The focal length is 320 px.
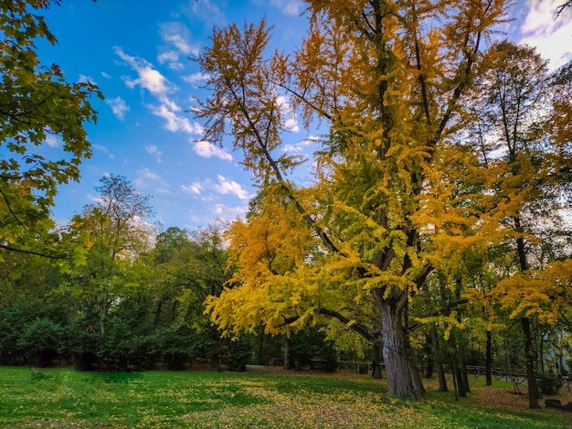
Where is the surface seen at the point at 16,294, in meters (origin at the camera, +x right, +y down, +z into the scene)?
(-19.09, 5.64, 23.02)

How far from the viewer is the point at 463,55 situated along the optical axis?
9070 millimetres

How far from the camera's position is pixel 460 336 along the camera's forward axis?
44.3 feet

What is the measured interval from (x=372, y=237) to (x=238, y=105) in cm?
585

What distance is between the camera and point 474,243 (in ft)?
21.1

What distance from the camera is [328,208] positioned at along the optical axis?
28.9 ft

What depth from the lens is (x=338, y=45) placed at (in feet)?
31.2

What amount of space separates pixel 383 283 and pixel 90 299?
18904mm

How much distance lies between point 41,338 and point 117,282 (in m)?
5.10

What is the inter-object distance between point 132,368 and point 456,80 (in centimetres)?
2003

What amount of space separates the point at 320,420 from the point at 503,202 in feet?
18.8

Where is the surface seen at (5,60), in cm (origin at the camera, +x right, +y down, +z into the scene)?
(-204, -112, 236)

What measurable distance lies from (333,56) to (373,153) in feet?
11.7

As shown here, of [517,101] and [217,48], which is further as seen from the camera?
[517,101]

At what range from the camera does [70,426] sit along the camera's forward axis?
5.28 m

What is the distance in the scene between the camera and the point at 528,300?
698 cm

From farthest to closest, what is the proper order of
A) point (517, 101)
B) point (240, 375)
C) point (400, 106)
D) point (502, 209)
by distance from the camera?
point (240, 375), point (517, 101), point (400, 106), point (502, 209)

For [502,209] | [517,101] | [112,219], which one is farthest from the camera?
[112,219]

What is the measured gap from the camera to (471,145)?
1257cm

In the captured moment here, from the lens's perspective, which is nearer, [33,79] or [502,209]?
[33,79]

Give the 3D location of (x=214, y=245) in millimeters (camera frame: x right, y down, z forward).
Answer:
(-4492, 1946, 20312)

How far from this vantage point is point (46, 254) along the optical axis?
9.39ft

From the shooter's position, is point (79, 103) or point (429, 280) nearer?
point (79, 103)
